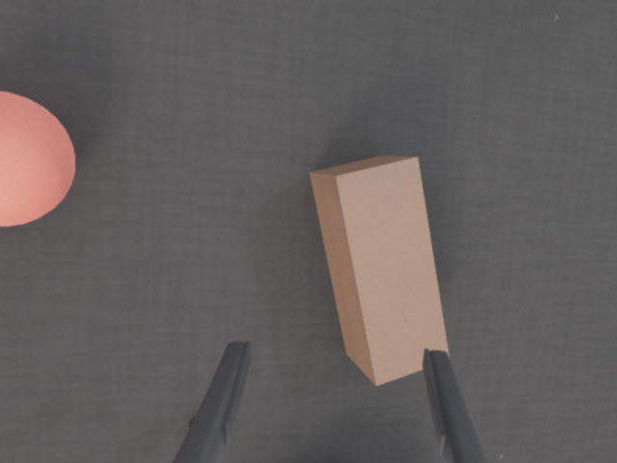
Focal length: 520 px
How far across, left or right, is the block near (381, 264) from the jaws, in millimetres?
Best guess: 17 millimetres to the right.
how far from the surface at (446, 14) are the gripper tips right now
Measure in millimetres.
175 millimetres in a straight line.
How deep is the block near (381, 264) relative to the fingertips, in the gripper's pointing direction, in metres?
0.058 metres along the approach axis.
